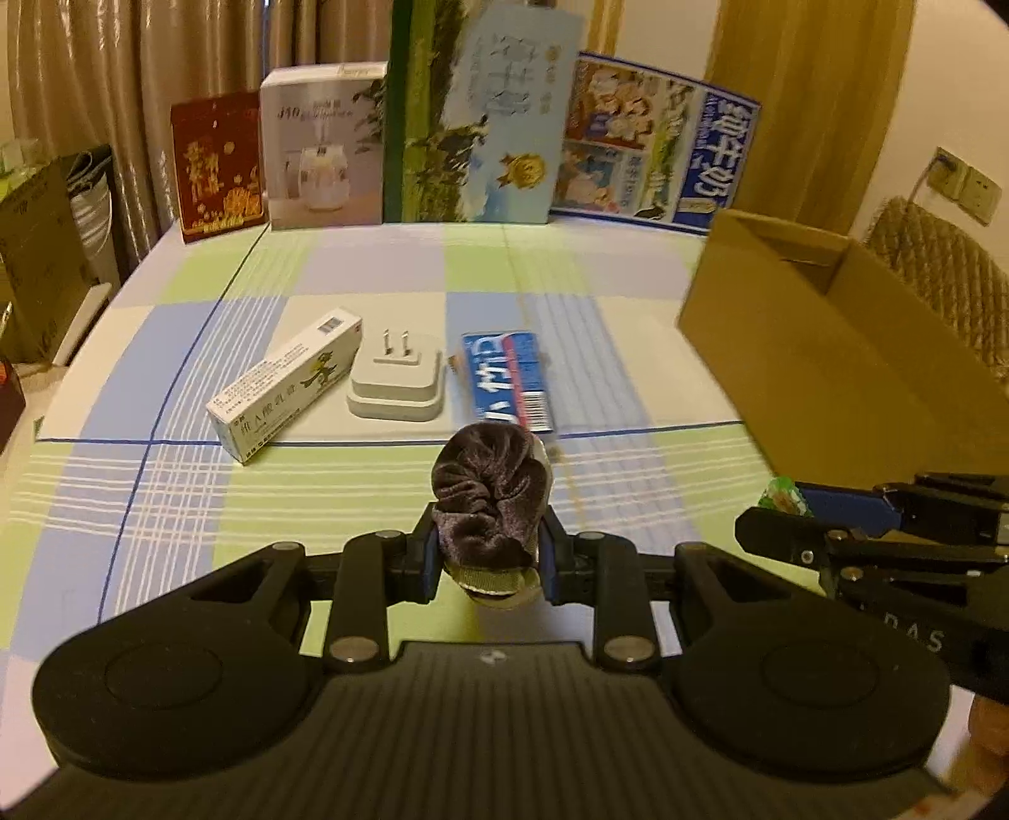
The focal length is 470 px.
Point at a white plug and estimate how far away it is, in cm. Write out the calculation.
Position in the image: (397, 377)
Edges: (394, 419), (399, 334)
Apparent size = √((399 − 394)² + (419 − 334)²) = 85 px
True size ≈ 5.8 cm
Distance from the camera = focal length × true size ÷ apparent size = 470 × 5.8 ÷ 85 = 32.1 cm
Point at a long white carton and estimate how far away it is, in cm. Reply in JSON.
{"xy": [250, 411], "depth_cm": 25.3}
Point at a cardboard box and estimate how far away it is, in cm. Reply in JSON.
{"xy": [849, 383], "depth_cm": 22.8}
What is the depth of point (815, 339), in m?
0.26
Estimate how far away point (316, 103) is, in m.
0.39
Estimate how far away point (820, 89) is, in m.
0.53
